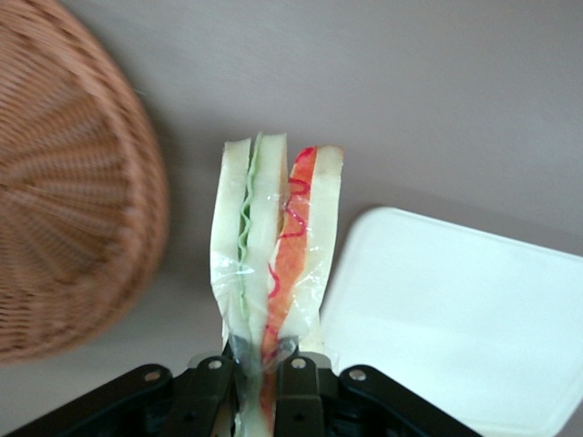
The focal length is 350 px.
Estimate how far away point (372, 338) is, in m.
0.382
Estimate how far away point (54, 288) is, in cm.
30.5
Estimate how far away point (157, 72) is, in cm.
26.5
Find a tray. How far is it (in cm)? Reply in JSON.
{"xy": [465, 320], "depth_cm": 39.0}
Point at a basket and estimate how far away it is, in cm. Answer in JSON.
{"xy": [64, 201], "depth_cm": 28.2}
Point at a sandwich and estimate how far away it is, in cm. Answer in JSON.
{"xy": [274, 246], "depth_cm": 12.4}
